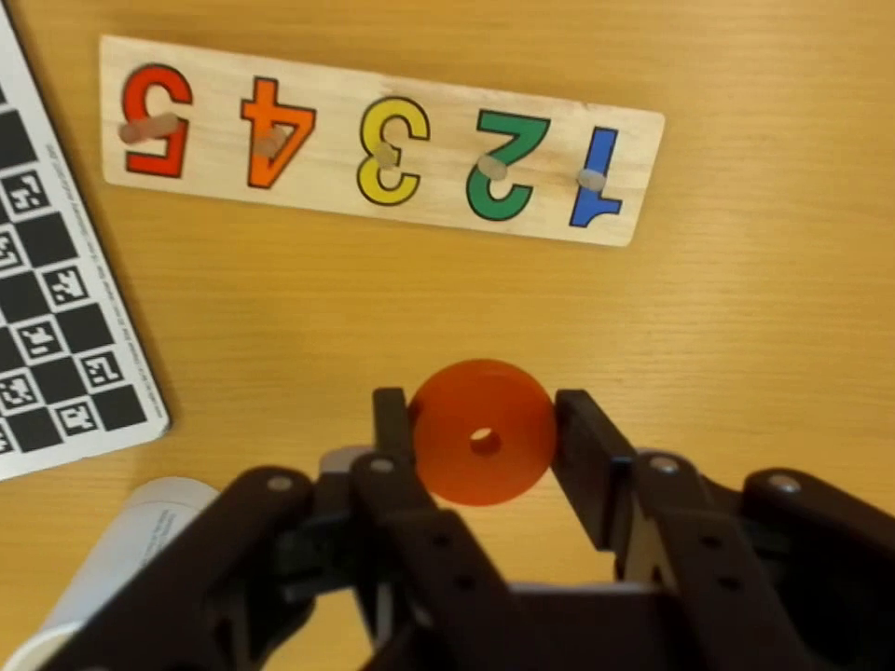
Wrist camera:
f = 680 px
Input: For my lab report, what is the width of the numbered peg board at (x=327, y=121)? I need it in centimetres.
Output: around 5.3 centimetres
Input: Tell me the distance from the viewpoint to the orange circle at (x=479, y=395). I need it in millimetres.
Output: around 158 millimetres
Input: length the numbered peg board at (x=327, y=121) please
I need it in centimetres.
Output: around 21.4 centimetres
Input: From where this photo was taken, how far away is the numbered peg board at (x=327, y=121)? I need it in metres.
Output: around 0.261 metres
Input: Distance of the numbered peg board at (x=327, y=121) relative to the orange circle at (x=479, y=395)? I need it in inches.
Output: around 5.8 inches
